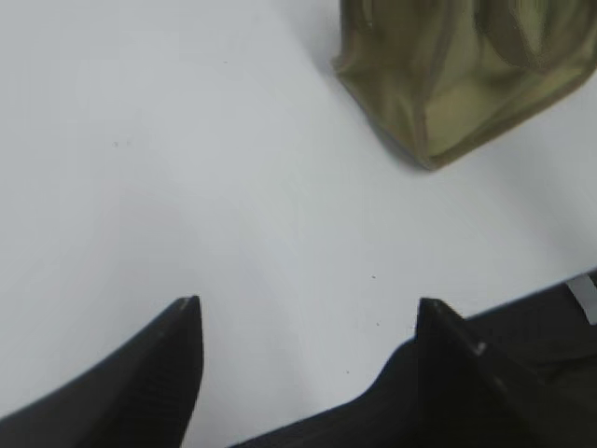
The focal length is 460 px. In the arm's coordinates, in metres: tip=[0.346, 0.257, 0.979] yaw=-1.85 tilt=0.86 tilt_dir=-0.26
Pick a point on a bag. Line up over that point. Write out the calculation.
Bag: pixel (446, 74)
Going straight down, the gripper lands at: (309, 411)
Offset right in the image ≈ 0.097 m
Offset up in the image ≈ 0.213 m
Image right, in the arm's axes = (cos(yaw), sin(yaw)) = (cos(-1.85), sin(-1.85)) = (-0.276, -0.961)
Image up, in the arm's axes = (-sin(yaw), cos(yaw)) = (0.961, -0.276)
Move = offset right × image right + offset up × image up = 0.097 × (-0.276, -0.961) + 0.213 × (0.961, -0.276) = (0.178, -0.152) m
New position = tip + move = (0.346, 0.257) + (0.178, -0.152) = (0.524, 0.105) m
Length of the move = √(0.178² + (-0.152)²) = 0.234 m
Lined up already (within 0.02 m)? 0.234 ≥ 0.02, so no
